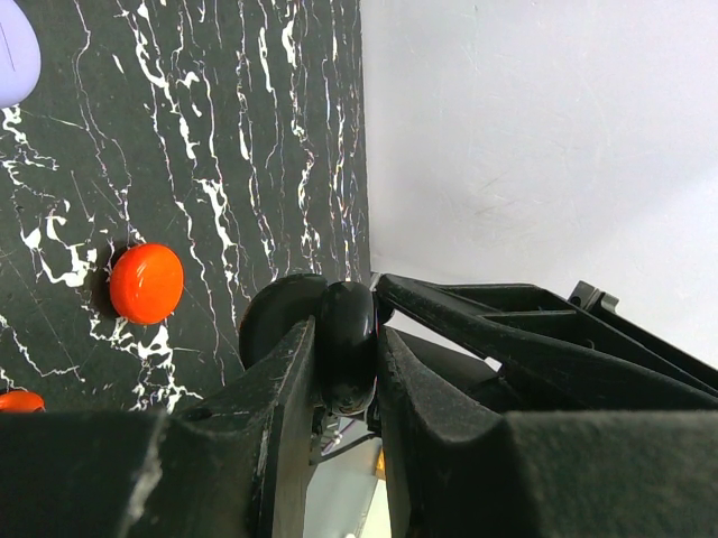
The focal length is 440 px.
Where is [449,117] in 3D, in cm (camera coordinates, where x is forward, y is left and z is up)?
(67.1, -15.0, 23.7)

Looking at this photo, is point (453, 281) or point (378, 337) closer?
point (378, 337)

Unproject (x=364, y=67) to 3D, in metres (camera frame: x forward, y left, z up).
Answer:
(0.653, -0.019, 0.305)

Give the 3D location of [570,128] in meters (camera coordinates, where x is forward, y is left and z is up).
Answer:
(0.627, -0.315, 0.207)

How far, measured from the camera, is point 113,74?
24.1 centimetres

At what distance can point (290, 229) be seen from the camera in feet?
1.554

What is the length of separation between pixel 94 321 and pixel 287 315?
0.151 m

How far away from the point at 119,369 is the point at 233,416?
0.778ft

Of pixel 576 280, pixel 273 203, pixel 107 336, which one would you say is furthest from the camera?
pixel 576 280

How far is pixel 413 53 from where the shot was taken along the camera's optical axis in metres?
0.645

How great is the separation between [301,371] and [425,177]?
26.07 inches

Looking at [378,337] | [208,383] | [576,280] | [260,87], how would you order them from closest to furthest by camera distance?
[378,337] < [208,383] < [260,87] < [576,280]

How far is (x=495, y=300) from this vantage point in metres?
0.189

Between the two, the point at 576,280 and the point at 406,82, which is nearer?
the point at 406,82

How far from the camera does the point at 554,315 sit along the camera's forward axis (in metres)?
0.174

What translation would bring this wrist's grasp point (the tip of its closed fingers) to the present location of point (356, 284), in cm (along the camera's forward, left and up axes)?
(0.0, -0.4, 1.5)

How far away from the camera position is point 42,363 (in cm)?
21.9

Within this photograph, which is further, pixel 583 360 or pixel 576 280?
pixel 576 280

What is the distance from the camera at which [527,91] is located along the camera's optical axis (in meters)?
0.622

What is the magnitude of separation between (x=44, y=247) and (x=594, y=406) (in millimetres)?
244

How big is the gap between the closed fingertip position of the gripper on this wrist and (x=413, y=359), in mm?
47

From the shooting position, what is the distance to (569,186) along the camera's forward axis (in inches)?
26.14

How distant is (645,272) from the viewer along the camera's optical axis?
2.245 feet

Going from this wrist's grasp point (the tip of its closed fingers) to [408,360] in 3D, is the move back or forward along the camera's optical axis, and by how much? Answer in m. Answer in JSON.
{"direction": "back", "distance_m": 0.045}

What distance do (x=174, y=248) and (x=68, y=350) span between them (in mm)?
96

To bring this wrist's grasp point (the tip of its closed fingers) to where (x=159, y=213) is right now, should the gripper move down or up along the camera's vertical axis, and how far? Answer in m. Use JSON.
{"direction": "up", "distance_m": 0.057}

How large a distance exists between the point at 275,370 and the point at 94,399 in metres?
0.210
